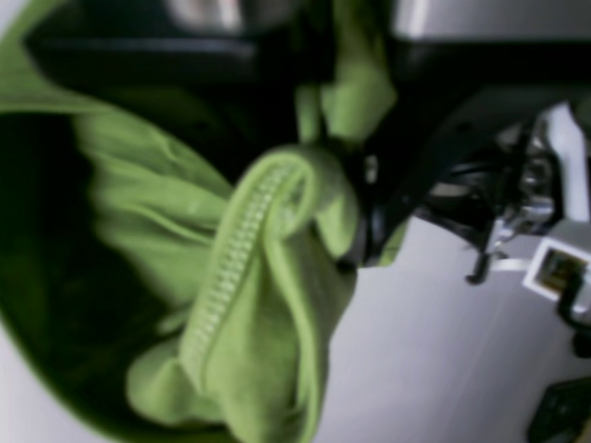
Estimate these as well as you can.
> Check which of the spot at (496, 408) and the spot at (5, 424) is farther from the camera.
The spot at (496, 408)
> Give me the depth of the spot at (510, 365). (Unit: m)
0.476 m
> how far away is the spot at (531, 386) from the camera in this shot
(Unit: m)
0.542 m
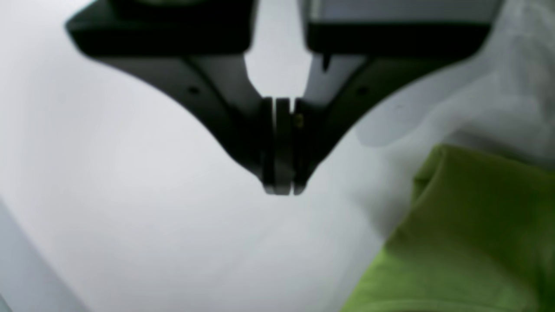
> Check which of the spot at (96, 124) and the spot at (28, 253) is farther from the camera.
The spot at (28, 253)
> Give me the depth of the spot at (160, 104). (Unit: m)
0.214 m
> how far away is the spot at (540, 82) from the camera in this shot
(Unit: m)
0.180 m
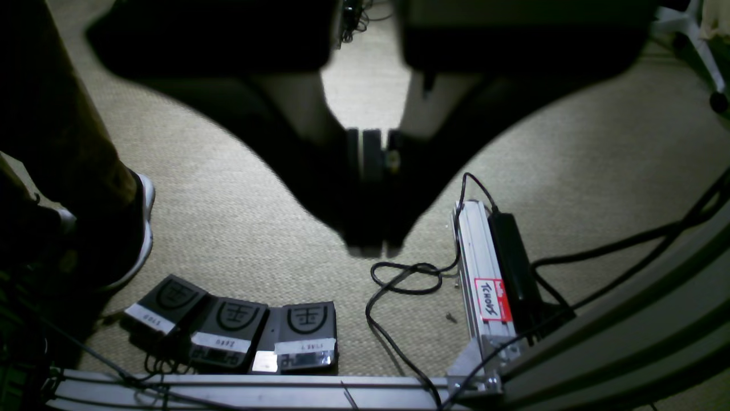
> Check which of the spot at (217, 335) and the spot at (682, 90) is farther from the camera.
The spot at (682, 90)
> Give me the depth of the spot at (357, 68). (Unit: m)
1.109 m
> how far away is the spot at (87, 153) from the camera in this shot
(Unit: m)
0.533 m
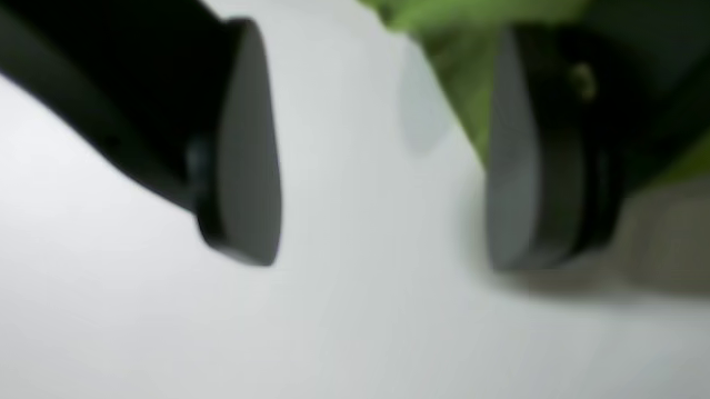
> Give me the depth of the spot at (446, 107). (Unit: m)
0.160 m
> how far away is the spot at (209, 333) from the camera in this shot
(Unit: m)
0.168 m
